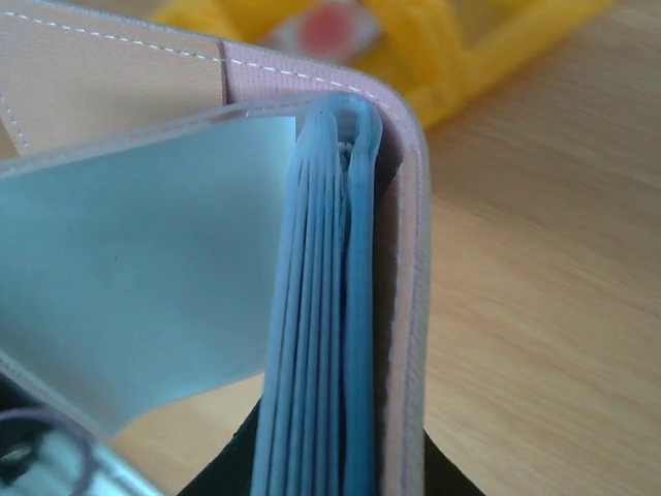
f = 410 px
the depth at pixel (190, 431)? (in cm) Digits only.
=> 33.3
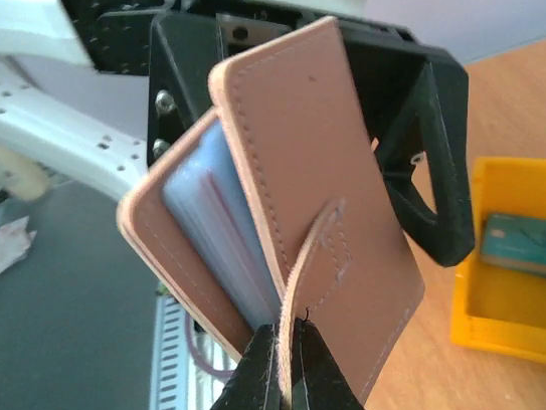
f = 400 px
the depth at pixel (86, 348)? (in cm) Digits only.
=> 48.1
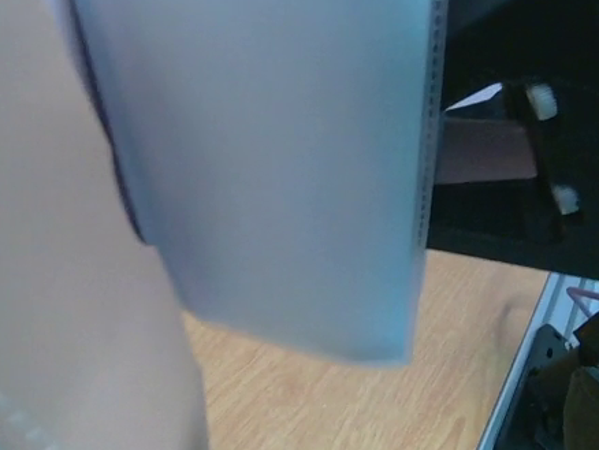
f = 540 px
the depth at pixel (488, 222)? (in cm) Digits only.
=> 10.2
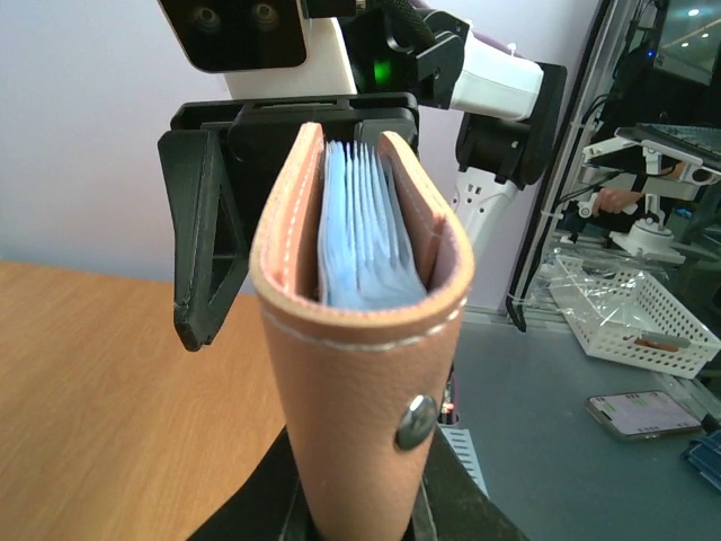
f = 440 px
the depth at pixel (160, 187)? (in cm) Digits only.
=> 76.4
